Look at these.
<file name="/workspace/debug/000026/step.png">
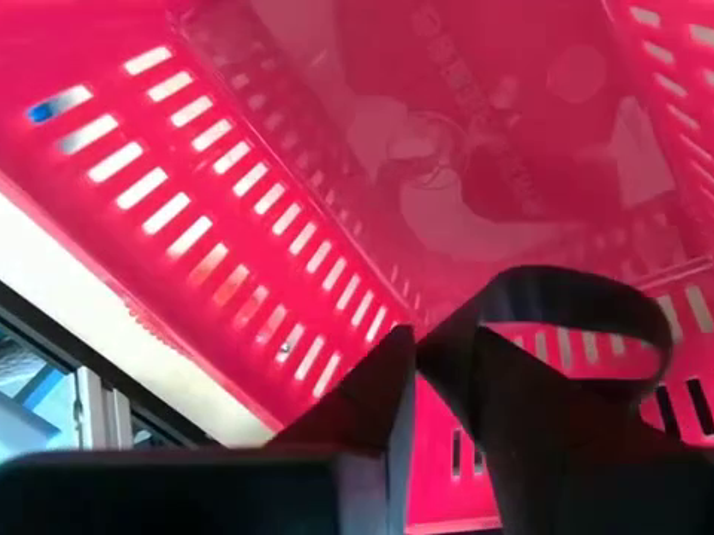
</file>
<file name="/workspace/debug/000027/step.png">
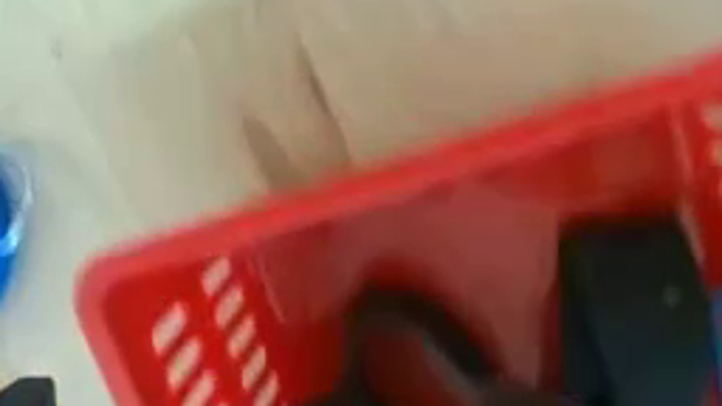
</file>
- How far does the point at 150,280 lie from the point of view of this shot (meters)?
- around 0.149 meters
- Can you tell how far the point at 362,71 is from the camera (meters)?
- around 0.183 meters
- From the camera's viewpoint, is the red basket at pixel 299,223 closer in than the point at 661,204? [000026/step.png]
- no
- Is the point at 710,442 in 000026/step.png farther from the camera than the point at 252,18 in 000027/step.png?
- no
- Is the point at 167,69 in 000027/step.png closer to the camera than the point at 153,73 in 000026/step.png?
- no
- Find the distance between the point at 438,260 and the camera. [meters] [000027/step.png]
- around 0.192 meters
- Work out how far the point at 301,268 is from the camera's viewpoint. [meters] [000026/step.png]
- around 0.132 meters
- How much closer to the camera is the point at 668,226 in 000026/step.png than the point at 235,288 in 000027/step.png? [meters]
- 0.073 meters
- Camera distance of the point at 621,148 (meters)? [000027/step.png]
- around 0.183 meters
